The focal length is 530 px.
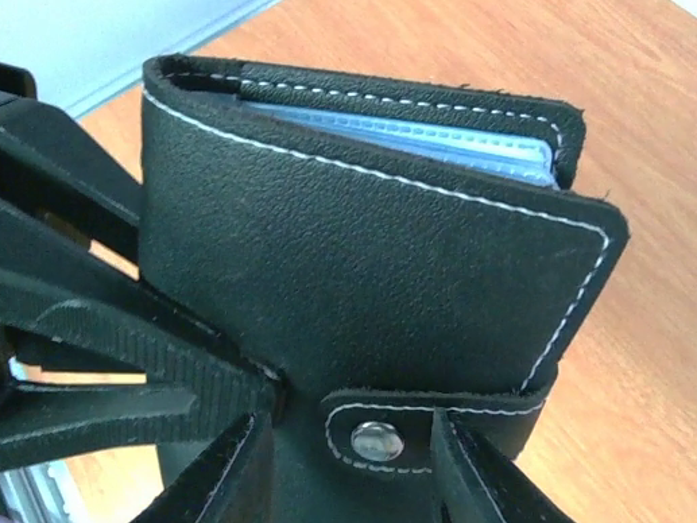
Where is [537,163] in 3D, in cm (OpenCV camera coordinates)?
(3.0, -1.6, 8.4)

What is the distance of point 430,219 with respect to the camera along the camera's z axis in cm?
7.7

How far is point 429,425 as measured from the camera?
0.311 ft

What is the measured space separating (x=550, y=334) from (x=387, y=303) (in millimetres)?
26

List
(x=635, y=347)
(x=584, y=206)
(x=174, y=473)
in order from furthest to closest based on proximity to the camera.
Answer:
(x=635, y=347)
(x=174, y=473)
(x=584, y=206)

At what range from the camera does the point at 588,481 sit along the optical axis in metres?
0.370

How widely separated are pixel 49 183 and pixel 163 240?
36mm

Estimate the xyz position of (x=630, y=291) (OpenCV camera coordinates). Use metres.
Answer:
(0.223, 0.024, 0.418)

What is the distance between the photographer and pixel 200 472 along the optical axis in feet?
0.226

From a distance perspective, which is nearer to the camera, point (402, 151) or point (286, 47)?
point (402, 151)

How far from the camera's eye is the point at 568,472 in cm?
37.3

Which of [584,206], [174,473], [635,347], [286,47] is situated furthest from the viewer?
[286,47]

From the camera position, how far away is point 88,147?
0.373ft

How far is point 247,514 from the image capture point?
0.078 metres

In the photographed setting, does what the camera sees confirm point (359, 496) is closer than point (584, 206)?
No

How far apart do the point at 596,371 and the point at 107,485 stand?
377 millimetres

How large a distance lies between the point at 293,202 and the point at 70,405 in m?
0.069

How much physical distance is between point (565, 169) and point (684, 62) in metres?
0.528

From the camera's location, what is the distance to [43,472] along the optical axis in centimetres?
40.6

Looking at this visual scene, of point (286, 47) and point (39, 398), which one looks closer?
point (39, 398)

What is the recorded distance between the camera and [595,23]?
523 millimetres

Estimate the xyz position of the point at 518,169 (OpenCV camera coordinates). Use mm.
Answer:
(26, -14, 82)
